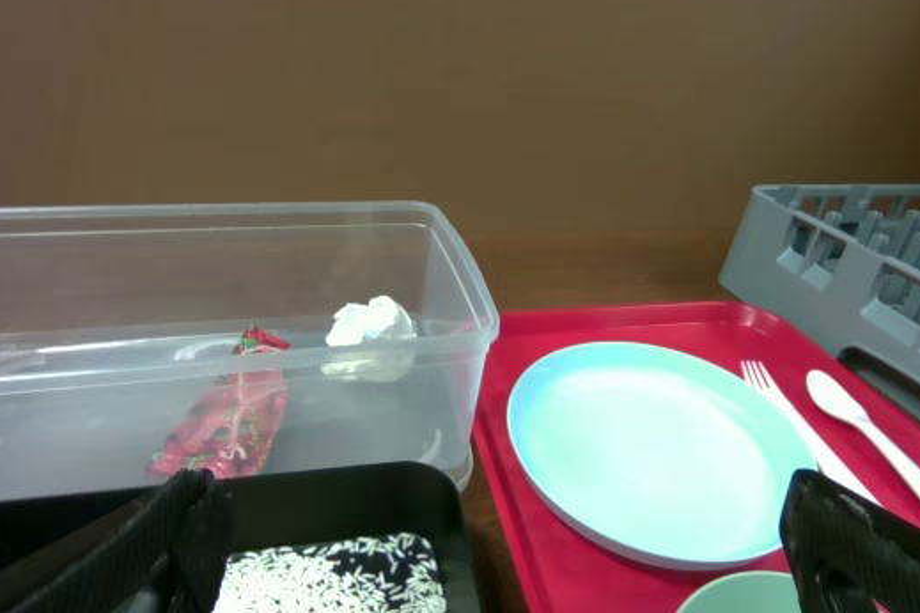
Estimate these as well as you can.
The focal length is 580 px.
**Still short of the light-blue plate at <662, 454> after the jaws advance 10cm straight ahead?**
yes

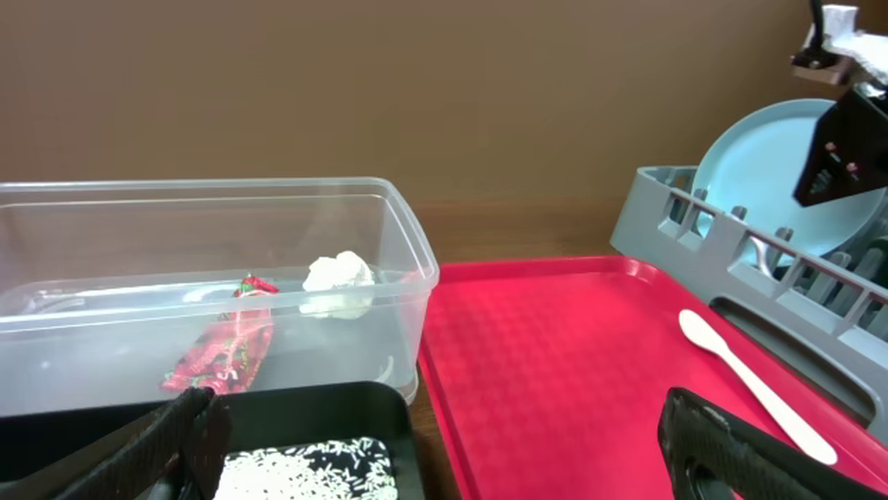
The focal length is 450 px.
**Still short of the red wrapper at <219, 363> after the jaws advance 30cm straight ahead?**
no

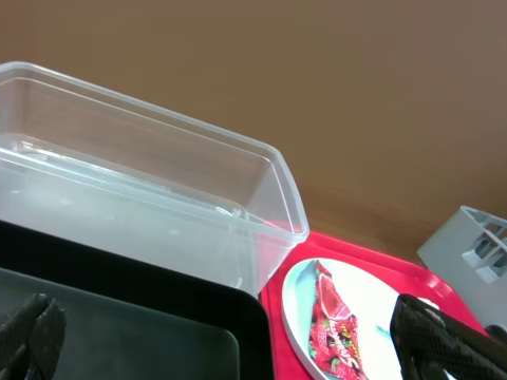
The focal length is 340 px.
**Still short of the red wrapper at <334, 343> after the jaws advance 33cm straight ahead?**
no

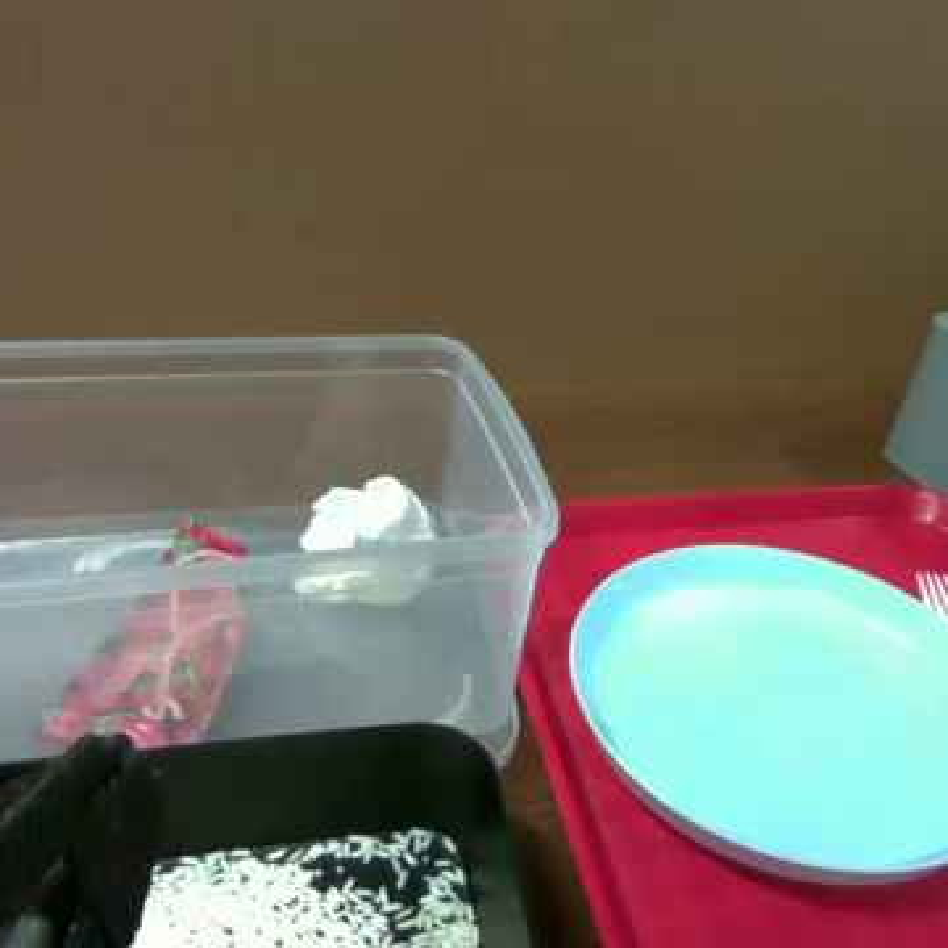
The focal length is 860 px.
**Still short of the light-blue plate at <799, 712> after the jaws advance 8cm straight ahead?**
yes

